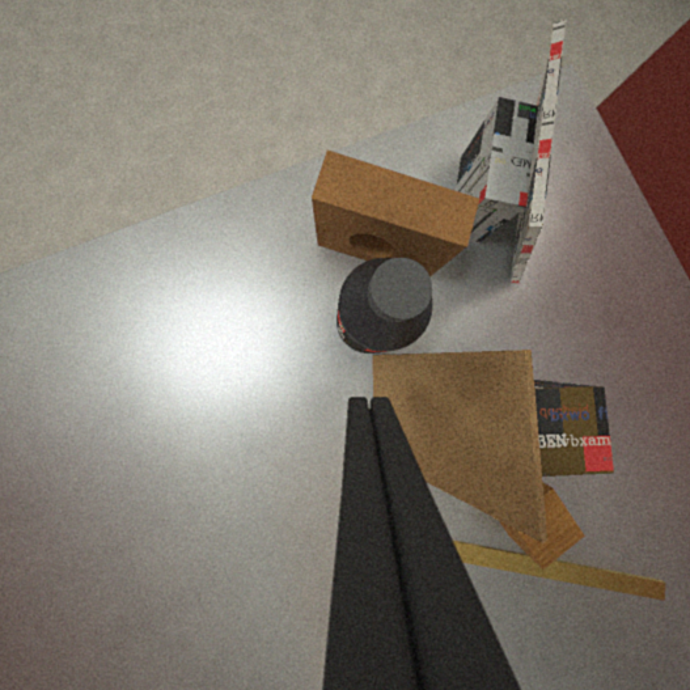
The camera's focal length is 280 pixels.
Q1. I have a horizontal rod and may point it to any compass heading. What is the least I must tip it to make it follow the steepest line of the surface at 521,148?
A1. about 0°

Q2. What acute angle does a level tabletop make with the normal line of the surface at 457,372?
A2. about 26°

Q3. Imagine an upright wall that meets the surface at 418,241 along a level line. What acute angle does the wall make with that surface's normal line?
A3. about 90°

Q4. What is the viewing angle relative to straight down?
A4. about 4°

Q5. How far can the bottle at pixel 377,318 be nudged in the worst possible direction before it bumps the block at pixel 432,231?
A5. about 3 centimetres

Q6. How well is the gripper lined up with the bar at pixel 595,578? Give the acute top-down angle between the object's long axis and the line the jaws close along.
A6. about 12°

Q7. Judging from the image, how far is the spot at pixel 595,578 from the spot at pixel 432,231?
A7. about 33 centimetres

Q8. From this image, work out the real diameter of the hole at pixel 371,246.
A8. about 4 centimetres

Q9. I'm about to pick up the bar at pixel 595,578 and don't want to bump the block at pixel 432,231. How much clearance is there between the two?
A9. about 23 centimetres

